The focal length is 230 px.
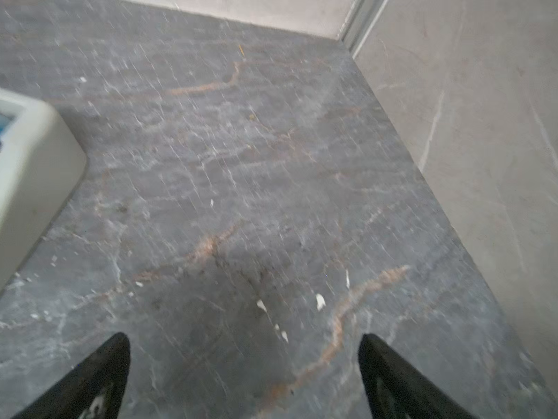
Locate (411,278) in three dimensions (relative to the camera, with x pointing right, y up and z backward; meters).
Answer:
(0.117, -0.058, -0.230)

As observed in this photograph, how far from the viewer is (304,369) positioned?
6.35 inches

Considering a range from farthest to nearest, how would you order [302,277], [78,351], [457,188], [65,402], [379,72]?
[379,72], [457,188], [302,277], [78,351], [65,402]

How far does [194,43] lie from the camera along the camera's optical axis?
289 mm

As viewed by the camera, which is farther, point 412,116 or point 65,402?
point 412,116

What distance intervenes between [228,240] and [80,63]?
0.231 metres

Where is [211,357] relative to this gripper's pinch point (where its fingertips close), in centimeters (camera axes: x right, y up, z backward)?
(-2.9, -3.7, -5.1)

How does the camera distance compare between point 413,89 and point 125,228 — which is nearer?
point 125,228

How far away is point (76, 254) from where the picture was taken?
139mm

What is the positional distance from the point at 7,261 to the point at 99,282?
4.8cm

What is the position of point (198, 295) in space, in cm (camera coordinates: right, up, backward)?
(-5.7, -5.6, -15.7)

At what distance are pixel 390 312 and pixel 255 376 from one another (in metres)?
0.121

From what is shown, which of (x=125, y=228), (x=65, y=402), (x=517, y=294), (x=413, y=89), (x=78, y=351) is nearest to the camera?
(x=65, y=402)

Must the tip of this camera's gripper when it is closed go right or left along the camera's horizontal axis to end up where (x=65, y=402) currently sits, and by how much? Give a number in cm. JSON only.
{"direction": "left", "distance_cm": 4.2}

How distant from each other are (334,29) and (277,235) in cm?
41.6

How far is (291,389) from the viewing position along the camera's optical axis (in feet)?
0.501

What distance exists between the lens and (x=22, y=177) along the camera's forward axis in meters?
0.111

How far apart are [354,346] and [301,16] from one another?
0.462 metres

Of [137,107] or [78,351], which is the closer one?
[78,351]

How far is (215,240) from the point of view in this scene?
7.07 inches

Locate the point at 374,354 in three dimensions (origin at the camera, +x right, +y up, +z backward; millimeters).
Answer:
(33, -48, -88)

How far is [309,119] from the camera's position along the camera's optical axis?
291mm

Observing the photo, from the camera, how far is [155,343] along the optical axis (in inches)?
5.34

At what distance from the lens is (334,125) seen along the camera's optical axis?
0.302 meters

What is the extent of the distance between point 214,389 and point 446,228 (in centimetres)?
27.1

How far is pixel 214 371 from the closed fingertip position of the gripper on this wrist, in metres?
0.069

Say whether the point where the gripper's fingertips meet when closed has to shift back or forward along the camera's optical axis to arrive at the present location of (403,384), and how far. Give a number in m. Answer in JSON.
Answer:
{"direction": "back", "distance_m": 0.020}
